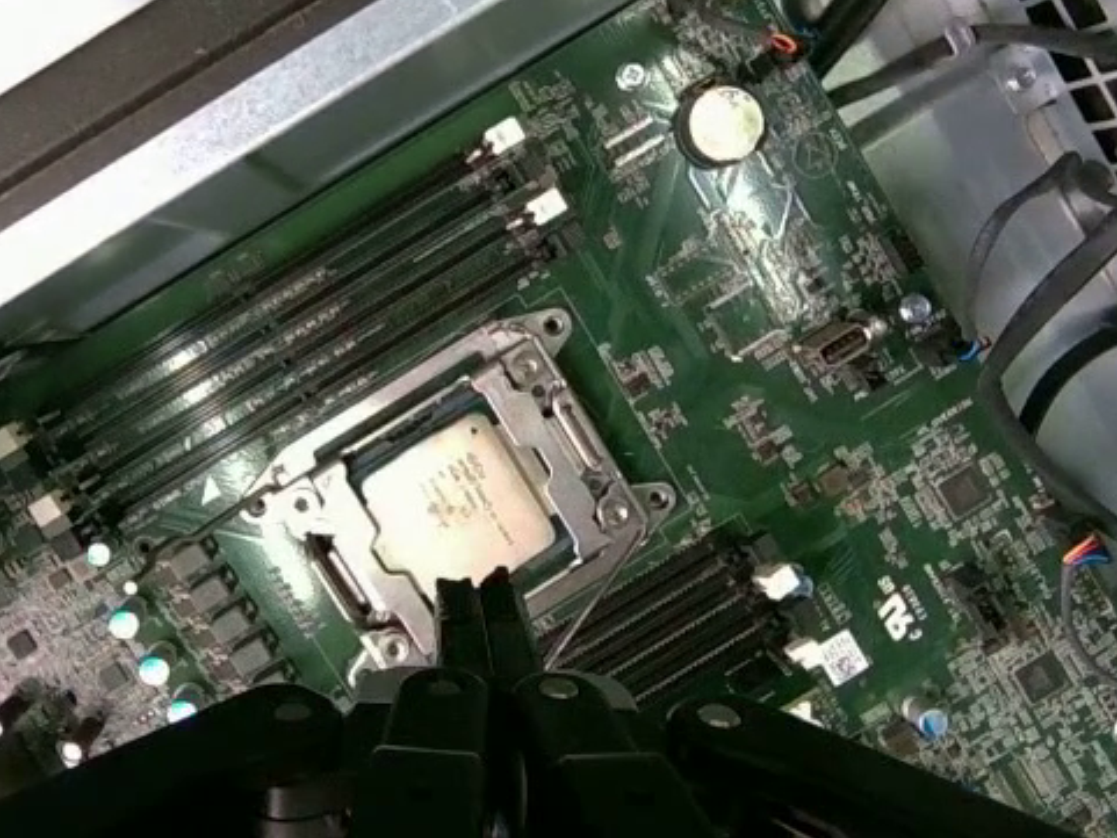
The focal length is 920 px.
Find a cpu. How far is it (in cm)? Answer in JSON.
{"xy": [456, 497], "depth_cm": 24.2}
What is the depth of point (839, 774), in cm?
9.7
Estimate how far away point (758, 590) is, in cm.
23.8
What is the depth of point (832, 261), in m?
0.250
